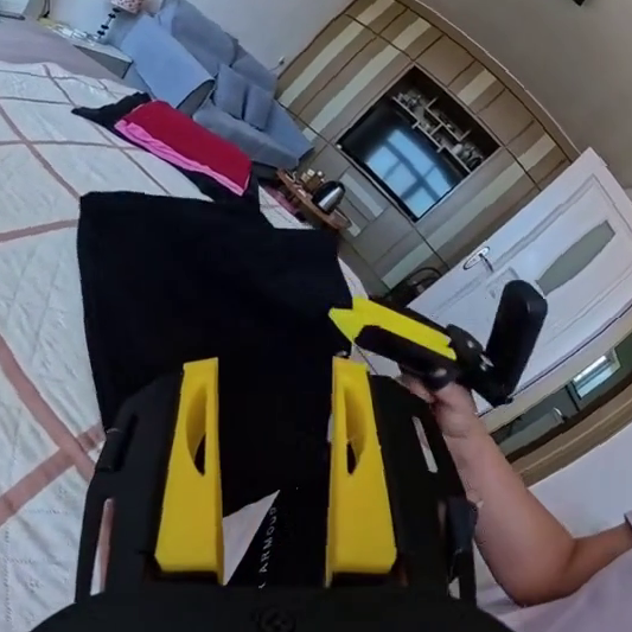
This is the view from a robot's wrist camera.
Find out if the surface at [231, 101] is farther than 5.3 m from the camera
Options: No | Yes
No
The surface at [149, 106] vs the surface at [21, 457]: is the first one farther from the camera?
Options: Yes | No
Yes
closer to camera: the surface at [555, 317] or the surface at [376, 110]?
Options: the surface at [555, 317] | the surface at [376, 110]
the surface at [555, 317]
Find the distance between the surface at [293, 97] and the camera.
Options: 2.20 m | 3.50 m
3.50 m
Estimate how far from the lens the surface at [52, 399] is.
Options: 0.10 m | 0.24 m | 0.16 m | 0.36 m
0.16 m
